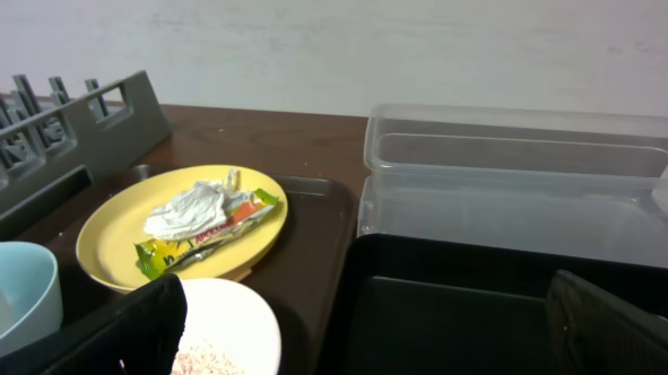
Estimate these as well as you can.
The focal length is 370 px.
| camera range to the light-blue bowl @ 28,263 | 27.1 centimetres. |
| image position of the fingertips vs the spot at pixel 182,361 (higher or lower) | Higher. |
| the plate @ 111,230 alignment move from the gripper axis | 23.9 centimetres to the left / 12.7 centimetres down. |
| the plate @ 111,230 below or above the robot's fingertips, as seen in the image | Above. |
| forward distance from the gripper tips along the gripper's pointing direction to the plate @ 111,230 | 22.1 centimetres. |
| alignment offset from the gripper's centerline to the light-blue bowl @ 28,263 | 24.7 centimetres to the left / 10.5 centimetres down. |
